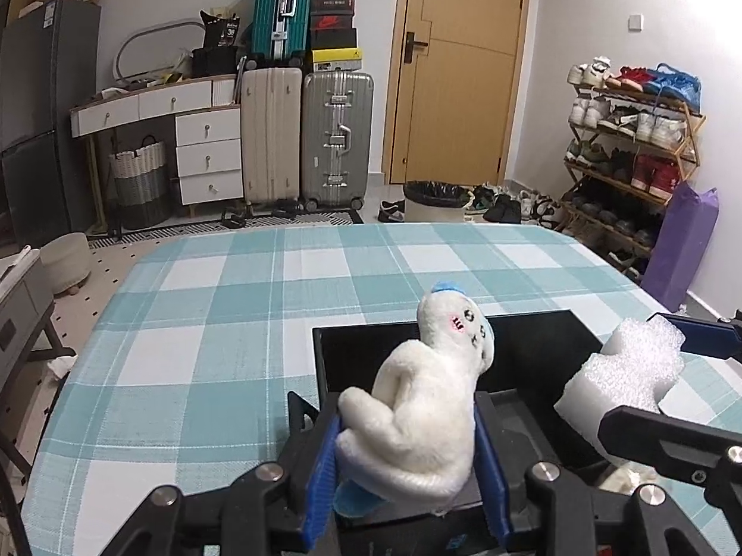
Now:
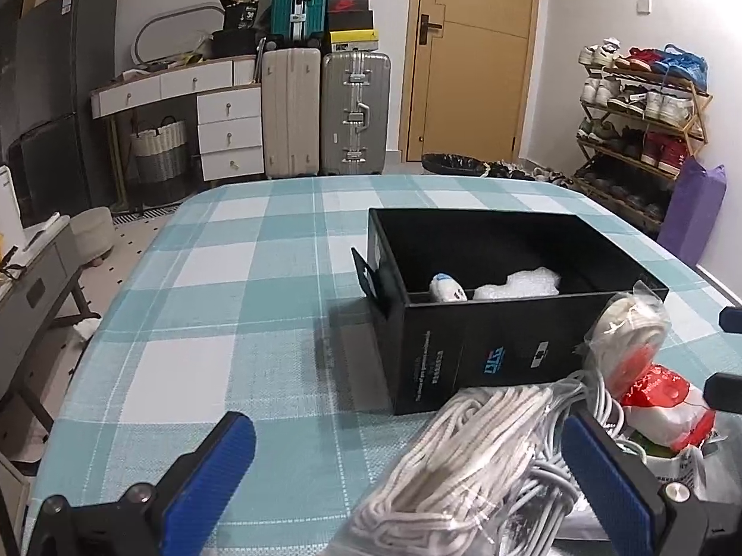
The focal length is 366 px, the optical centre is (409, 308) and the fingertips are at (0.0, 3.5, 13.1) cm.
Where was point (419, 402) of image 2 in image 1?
out of view
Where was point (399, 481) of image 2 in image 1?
out of view
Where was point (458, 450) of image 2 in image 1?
out of view
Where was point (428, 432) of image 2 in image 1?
out of view
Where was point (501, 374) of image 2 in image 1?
[467, 546]
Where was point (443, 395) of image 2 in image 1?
out of view
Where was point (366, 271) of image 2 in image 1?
[306, 417]
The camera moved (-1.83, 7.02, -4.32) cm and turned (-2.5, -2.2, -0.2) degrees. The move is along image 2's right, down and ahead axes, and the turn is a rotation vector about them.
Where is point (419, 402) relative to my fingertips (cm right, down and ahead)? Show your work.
Match in image 1: out of view, so can't triangulate
Estimated depth ≈ 19.1 cm
Right of the camera = (x − centre x) × depth / focal length = (419 − 409) × 19.1 / 366 = 0.5 cm
Down from the camera = (y − centre y) × depth / focal length = (402 − 308) × 19.1 / 366 = 4.9 cm
From the fingertips = (right, down, depth) − fingertips = (0.5, 4.9, 19.1) − (0.0, 3.5, 13.1) = (0.5, 1.4, 6.0) cm
Between the fingers? no
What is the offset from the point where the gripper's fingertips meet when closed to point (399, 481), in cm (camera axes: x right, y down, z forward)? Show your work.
Match in image 1: out of view, so can't triangulate
Estimated depth ≈ 14.0 cm
Right of the camera ≈ -0.4 cm
Down from the camera ≈ 7.2 cm
From the fingertips = (right, down, depth) − fingertips = (-0.4, 7.2, 14.0) − (0.0, 3.5, 13.1) = (-0.4, 3.7, 0.9) cm
Between the fingers? no
